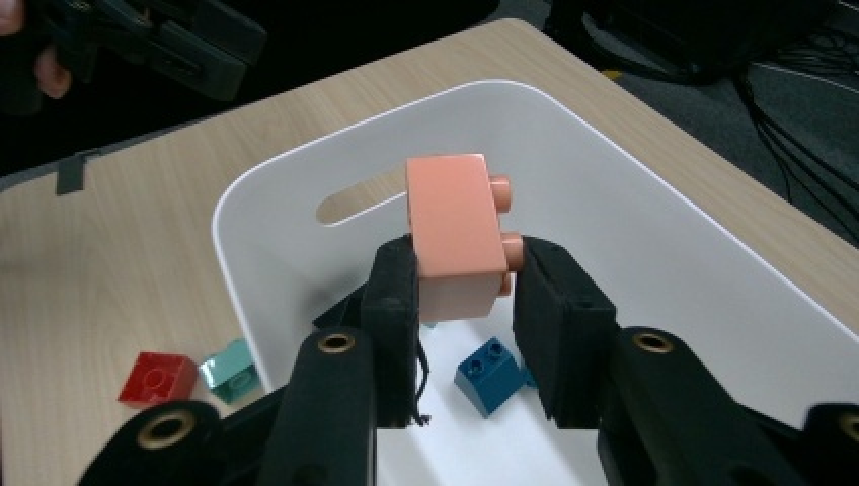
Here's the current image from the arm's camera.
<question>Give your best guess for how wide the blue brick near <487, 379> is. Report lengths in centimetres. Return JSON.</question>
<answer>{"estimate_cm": 3.7}</answer>
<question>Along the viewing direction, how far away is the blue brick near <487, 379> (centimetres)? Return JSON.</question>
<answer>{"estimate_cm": 25.6}</answer>
